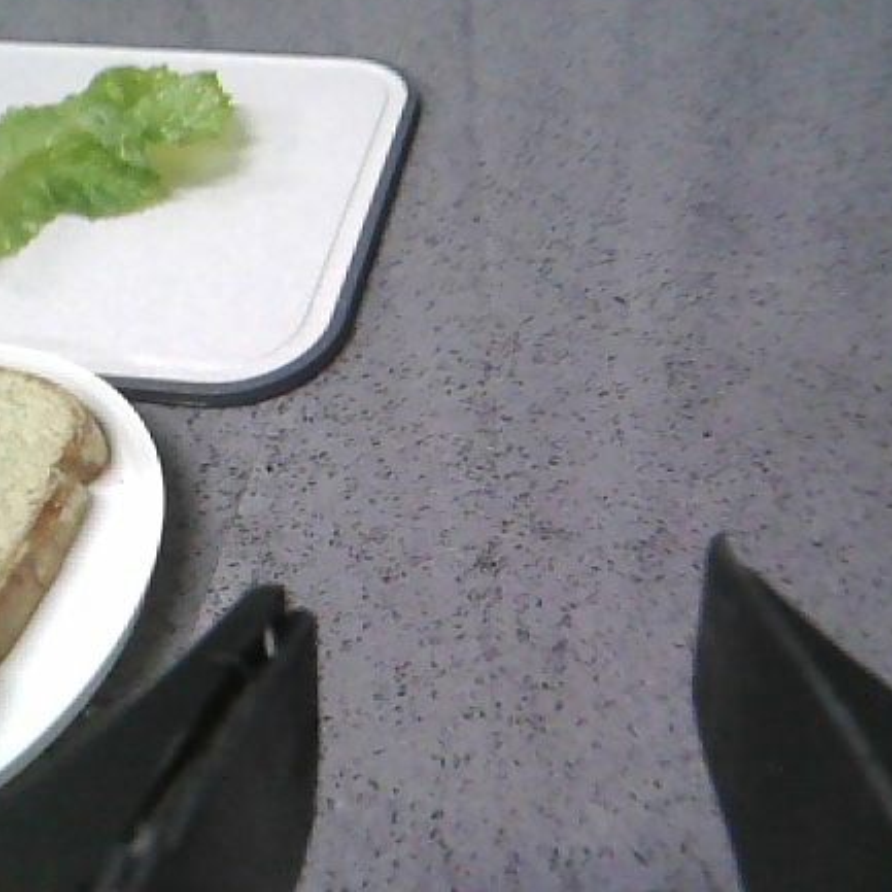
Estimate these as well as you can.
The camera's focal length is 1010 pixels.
Along the tool axis, the lettuce at (71, 155) sits beyond the tool tip by 35.0 centimeters.
Taken left-right from the claw, the lettuce at (71, 155) is located 18.4 centimeters left.
Viewed through the wrist-mounted camera, the lettuce at (71, 155) is displaced vertically from the gripper's boresight by 0.4 centimeters up.
